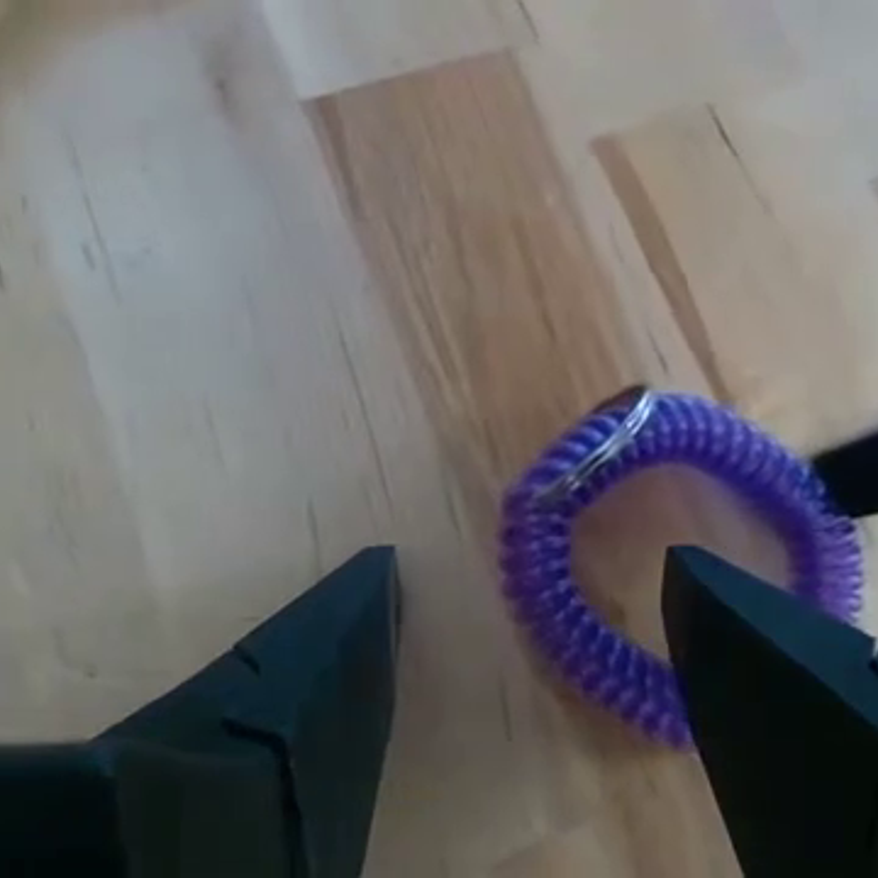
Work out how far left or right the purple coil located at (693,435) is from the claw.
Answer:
21 millimetres right.
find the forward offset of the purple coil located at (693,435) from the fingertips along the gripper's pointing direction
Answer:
10 millimetres.
